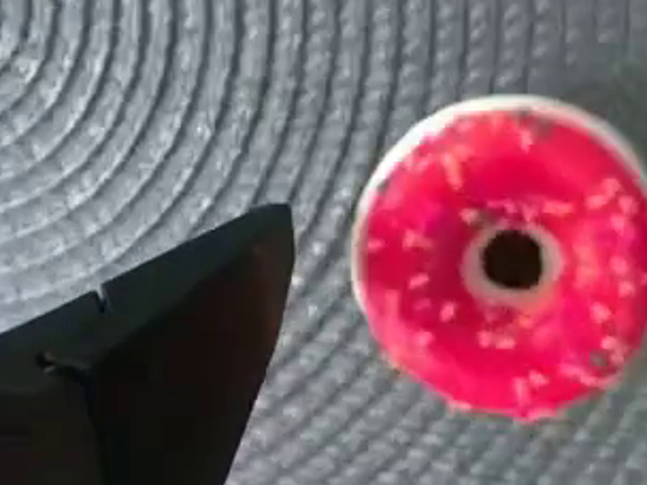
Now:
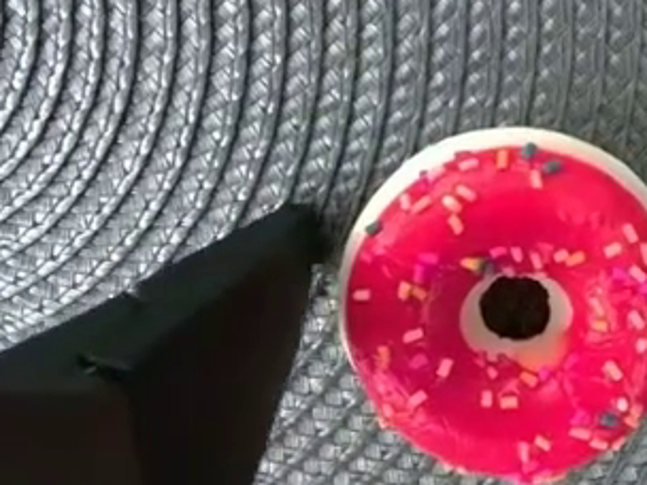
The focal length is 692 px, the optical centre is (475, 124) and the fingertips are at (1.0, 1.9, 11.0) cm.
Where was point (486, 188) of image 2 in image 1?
[482, 146]
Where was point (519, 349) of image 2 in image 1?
[518, 297]
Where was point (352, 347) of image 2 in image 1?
[364, 294]
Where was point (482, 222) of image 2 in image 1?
[478, 177]
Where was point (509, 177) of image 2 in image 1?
[503, 137]
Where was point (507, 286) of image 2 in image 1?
[509, 243]
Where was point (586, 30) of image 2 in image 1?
[575, 12]
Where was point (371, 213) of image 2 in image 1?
[381, 173]
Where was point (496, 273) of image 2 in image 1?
[494, 226]
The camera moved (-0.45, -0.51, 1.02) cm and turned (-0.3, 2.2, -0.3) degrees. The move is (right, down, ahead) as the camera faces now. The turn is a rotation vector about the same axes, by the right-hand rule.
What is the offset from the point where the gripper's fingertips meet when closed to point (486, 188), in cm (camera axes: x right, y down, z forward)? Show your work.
In image 1: (482, 146)
Lens distortion: small
With the camera's turn undone = (482, 146) rotated by (0.3, -2.2, 0.3) degrees = (455, 142)
Parallax in y = 142 - 188 = -46 px
Pixels from centre = 142 - 124 = 18 px
Depth = (focal length × move down - pixels from centre × move ahead) / parallax = (692 × (-0.51) - 18 × 1.02) / (-46) = (-352.92 - 18.36) / (-46) = -371.28 / (-46) = 8.1 cm
Right of the camera = (x - centre x) × depth / focal length = (486 - 475) × 8.1 / 692 = 0.1 cm
Down from the camera = (y - centre y) × depth / focal length = (188 - 124) × 8.1 / 692 = 0.7 cm
Offset = (right, down, depth) - fingertips = (0.1, 0.7, 8.1) - (1.0, 1.9, 11.0) = (-0.9, -1.2, -2.9) cm
If I closed now, would that point be between the fingertips? no
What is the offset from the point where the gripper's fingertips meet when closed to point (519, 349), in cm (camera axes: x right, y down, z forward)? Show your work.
In image 1: (518, 297)
Lens distortion: small
With the camera's turn undone = (518, 297) rotated by (0.3, -2.2, 0.3) degrees = (490, 293)
Parallax in y = 293 - 349 = -56 px
Pixels from centre = 293 - 124 = 169 px
Depth = (focal length × move down - pixels from centre × move ahead) / parallax = (692 × (-0.51) - 169 × 1.02) / (-56) = (-352.92 - 172.38) / (-56) = -525.3 / (-56) = 9.4 cm
Right of the camera = (x - centre x) × depth / focal length = (519 - 475) × 9.4 / 692 = 0.6 cm
Down from the camera = (y - centre y) × depth / focal length = (349 - 124) × 9.4 / 692 = 3.1 cm
Offset = (right, down, depth) - fingertips = (0.6, 3.1, 9.4) - (1.0, 1.9, 11.0) = (-0.4, 1.2, -1.6) cm
If I closed now, would that point be between the fingertips? yes
